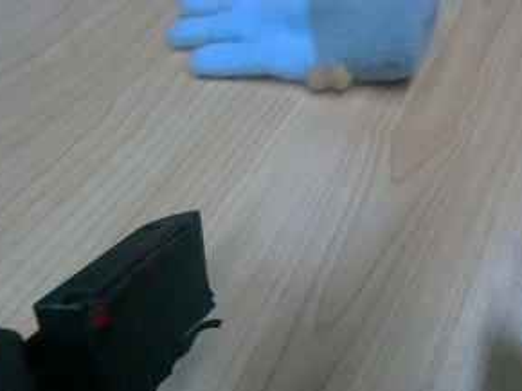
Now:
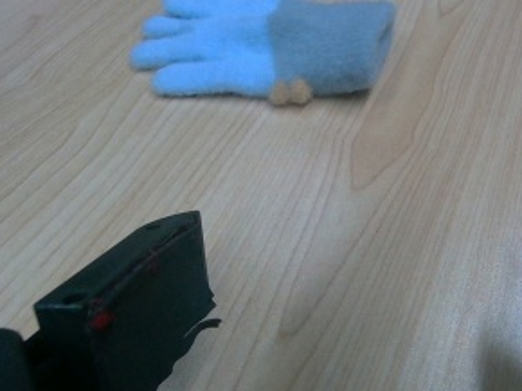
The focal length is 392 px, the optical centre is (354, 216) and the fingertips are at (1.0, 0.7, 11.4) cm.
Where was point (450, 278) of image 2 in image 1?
[491, 278]
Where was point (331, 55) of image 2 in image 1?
[373, 40]
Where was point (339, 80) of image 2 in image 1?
[381, 66]
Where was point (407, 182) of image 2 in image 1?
[449, 177]
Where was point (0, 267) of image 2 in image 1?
[40, 242]
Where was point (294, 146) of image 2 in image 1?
[332, 133]
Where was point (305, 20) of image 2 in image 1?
[347, 3]
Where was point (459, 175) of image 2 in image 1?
[504, 172]
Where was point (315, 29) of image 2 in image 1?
[358, 13]
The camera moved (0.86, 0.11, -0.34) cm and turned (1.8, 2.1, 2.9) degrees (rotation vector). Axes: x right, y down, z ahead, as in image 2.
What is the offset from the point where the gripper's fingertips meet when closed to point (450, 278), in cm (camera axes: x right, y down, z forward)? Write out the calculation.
Same point in image 1: (491, 278)
Lens distortion: small
Without the rotation = (491, 278) rotated by (-1.8, -2.1, -2.9) degrees = (479, 283)
Shift in x = 479 - 450 = 29 px
Pixels from centre = 479 - 354 = 125 px
Depth = (focal length * move right - pixels from centre * move ahead) / shift = (392 * 0.86 - 125 * (-0.34)) / 29 = (337.12 - (-42.5)) / 29 = 379.62 / 29 = 13.1 cm
Right of the camera = (x - centre x) * depth / focal length = (450 - 354) * 13.1 / 392 = 3.2 cm
Down from the camera = (y - centre y) * depth / focal length = (278 - 216) * 13.1 / 392 = 2.1 cm
From the fingertips = (right, down, depth) - fingertips = (3.2, 2.1, 13.1) - (1.0, 0.7, 11.4) = (2.2, 1.4, 1.7) cm
Is that point where the fingertips would close? maybe
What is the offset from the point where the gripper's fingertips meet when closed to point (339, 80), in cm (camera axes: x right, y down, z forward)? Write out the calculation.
Same point in image 1: (381, 66)
Lens distortion: small
Without the rotation = (381, 66) rotated by (-1.8, -2.1, -2.9) degrees = (359, 79)
Shift in x = 359 - 339 = 20 px
Pixels from centre = 359 - 354 = 5 px
Depth = (focal length * move right - pixels from centre * move ahead) / shift = (392 * 0.86 - 5 * (-0.34)) / 20 = (337.12 - (-1.7)) / 20 = 338.82 / 20 = 16.9 cm
Right of the camera = (x - centre x) * depth / focal length = (339 - 354) * 16.9 / 392 = -0.6 cm
Down from the camera = (y - centre y) * depth / focal length = (80 - 216) * 16.9 / 392 = -5.9 cm
From the fingertips = (right, down, depth) - fingertips = (-0.6, -5.9, 16.9) - (1.0, 0.7, 11.4) = (-1.6, -6.6, 5.5) cm
Is that point where the fingertips would close? no
